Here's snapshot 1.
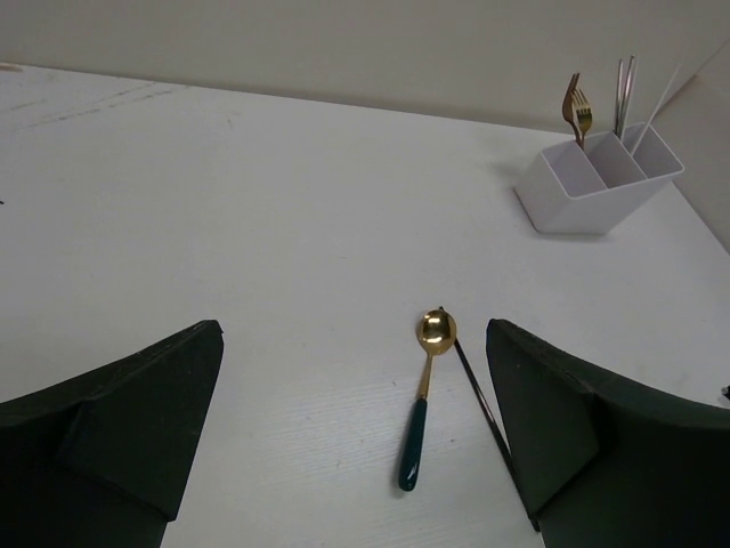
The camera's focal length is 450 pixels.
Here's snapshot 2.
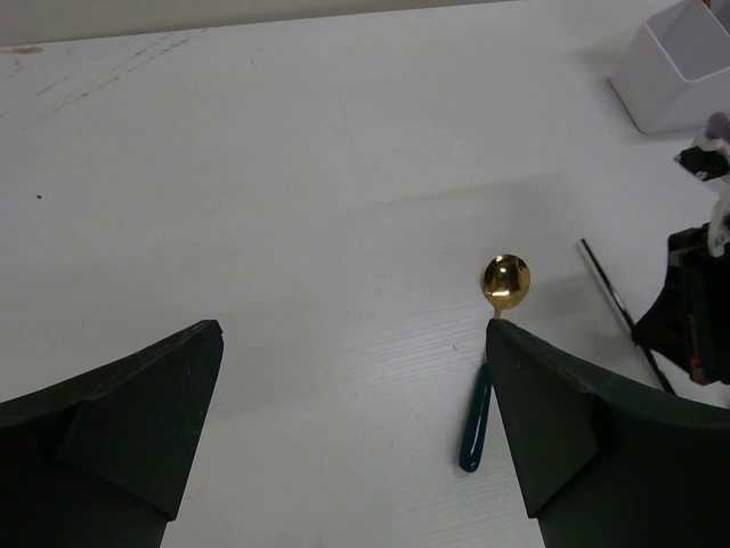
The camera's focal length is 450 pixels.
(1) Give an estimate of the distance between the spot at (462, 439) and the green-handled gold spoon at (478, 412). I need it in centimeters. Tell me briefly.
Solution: Straight line: 2.4 centimeters.
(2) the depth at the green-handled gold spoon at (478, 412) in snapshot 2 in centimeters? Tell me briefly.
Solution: Around 33.9 centimeters.
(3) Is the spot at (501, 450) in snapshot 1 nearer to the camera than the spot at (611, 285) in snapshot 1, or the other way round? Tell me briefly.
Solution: The nearer one is the spot at (501, 450) in snapshot 1.
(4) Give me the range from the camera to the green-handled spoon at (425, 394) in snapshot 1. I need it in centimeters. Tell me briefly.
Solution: About 42.3 centimeters.
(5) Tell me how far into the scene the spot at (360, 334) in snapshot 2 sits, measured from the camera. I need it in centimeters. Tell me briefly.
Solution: That's 37.0 centimeters.
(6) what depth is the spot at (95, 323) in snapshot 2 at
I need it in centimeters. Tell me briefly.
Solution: 36.0 centimeters from the camera.
